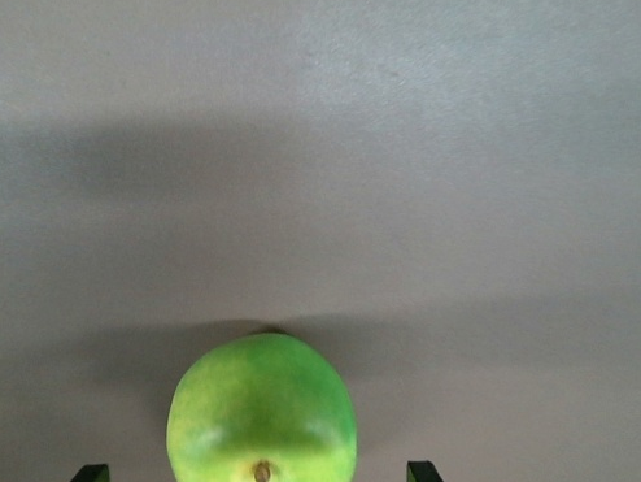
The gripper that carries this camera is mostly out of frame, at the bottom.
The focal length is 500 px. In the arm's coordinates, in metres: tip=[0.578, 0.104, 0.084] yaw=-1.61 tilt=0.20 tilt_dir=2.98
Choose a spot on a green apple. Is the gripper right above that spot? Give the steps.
Green apple: pixel (261, 417)
Spot straight below the gripper: (263, 432)
Offset right in the image ≈ 0.000 m
Offset up in the image ≈ 0.005 m
Image right, in the arm's axes = (cos(yaw), sin(yaw)) = (cos(-1.61), sin(-1.61)) = (-0.039, -0.999)
Image up, in the arm's axes = (-sin(yaw), cos(yaw)) = (0.999, -0.039)
Move = offset right × image right + offset up × image up = 0.000 × (-0.039, -0.999) + 0.005 × (0.999, -0.039) = (0.005, 0.000) m
Goal = tip + move = (0.578, 0.104) + (0.005, 0.000) = (0.583, 0.104) m
Length of the move = √(0.005² + 0.000²) = 0.005 m
Lined up (within 0.02 m)? 0.005 < 0.02, so yes
